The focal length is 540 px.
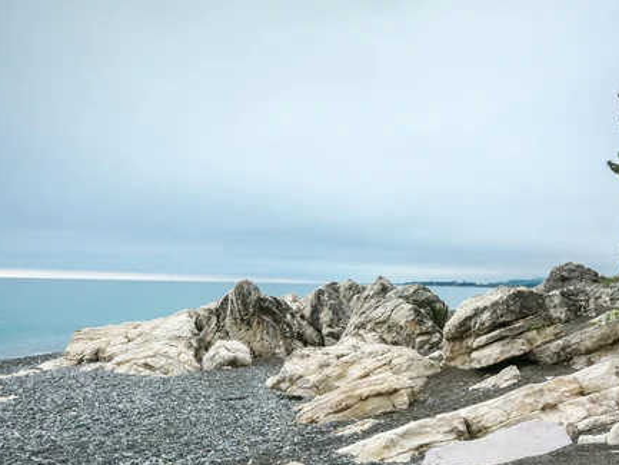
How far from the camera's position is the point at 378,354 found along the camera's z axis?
65.7ft

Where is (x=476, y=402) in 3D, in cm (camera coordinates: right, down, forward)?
(440, 447, 1414)

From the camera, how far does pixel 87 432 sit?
1541cm

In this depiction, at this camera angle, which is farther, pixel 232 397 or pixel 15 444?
pixel 232 397

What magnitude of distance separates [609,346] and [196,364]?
68.7 ft

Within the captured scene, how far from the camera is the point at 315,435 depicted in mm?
13849

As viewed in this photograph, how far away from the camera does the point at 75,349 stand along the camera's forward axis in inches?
1356

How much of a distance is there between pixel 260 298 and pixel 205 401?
14933 millimetres

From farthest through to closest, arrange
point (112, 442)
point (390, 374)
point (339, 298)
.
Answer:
point (339, 298) > point (390, 374) > point (112, 442)

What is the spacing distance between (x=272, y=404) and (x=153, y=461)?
23.9ft

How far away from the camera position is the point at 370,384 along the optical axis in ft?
52.8

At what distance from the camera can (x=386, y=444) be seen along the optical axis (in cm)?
1064

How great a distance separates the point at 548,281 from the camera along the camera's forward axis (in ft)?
102

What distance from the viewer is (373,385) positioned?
52.4 feet

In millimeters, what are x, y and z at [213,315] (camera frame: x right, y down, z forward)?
(-6184, 5371, 35502)

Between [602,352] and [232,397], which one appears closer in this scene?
[602,352]

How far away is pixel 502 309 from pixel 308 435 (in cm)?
798

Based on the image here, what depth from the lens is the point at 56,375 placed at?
26964 mm

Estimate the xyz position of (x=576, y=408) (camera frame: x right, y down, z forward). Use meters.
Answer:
(5.40, 3.54, 10.77)

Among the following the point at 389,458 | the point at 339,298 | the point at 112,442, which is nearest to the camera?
the point at 389,458

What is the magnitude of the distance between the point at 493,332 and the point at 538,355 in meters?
1.75

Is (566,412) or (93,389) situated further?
(93,389)

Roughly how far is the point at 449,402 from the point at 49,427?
1161 cm
